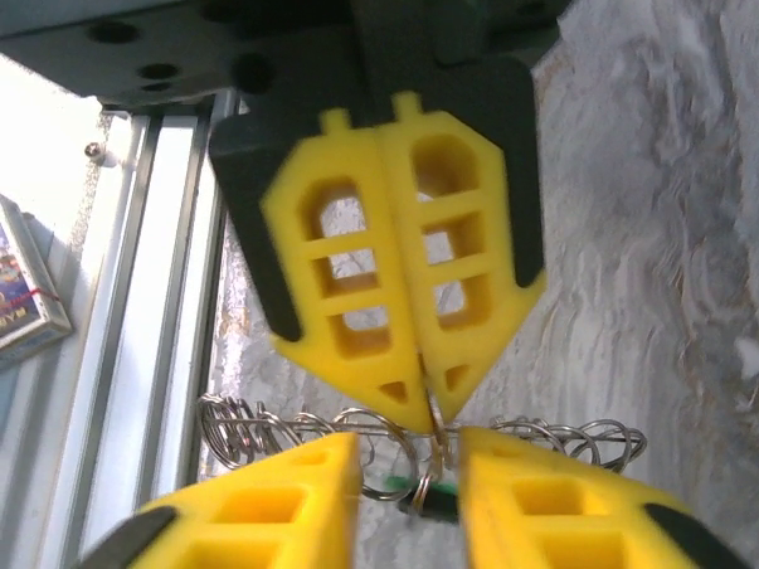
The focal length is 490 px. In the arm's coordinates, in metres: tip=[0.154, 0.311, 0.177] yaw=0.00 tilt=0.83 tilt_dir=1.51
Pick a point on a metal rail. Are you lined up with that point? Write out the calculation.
Metal rail: at (164, 281)
Going straight down, the gripper lands at: (388, 462)
Gap right in the picture ≈ -0.124 m
Gap up in the picture ≈ 0.095 m
Picture right, in the arm's axes = (cos(yaw), sin(yaw)) = (cos(0.00), sin(0.00)) = (1.000, 0.000)
Picture up, in the arm's axes = (-sin(yaw), cos(yaw)) = (0.000, 1.000)
Move = gap right * picture right + gap up * picture up = -0.124 * (1.000, 0.000) + 0.095 * (0.000, 1.000) = (-0.124, 0.095) m
Target = tip + move = (0.154, 0.311) + (-0.124, 0.095) = (0.030, 0.406) m
Distance to move = sqrt((-0.124)^2 + 0.095^2) = 0.156 m
Lined up (within 0.02 m)? 0.156 >= 0.02, so no
